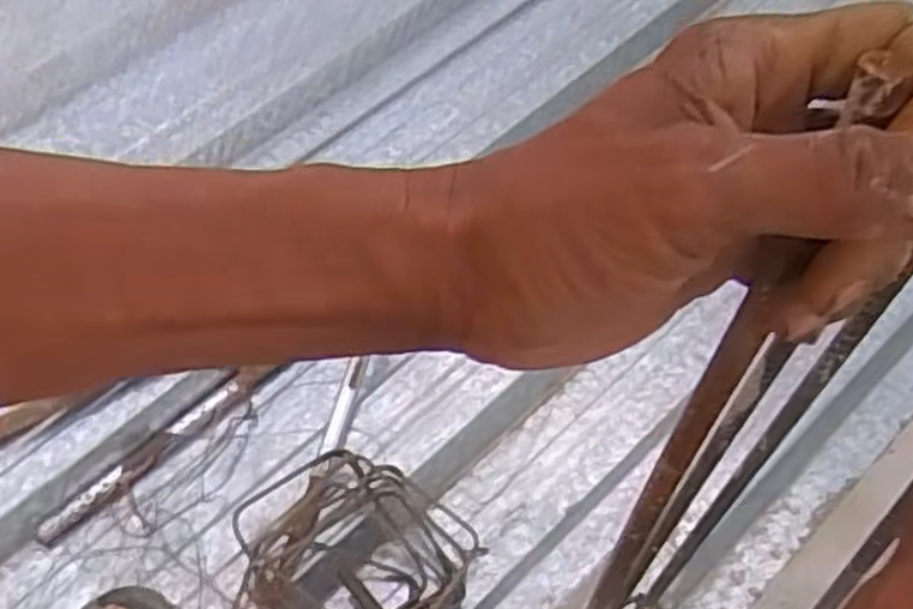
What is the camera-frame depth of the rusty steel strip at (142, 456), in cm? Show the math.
Edge pixels: (37, 541), (268, 366)
Real size across the view ≈ 39.9 cm
Apparent size = √((268 - 37)² + (541 - 366)²) = 290 px
Focal length ≈ 930 px
Depth = focal length × real size / apparent size = 930 × 39.9 / 290 = 128.0 cm
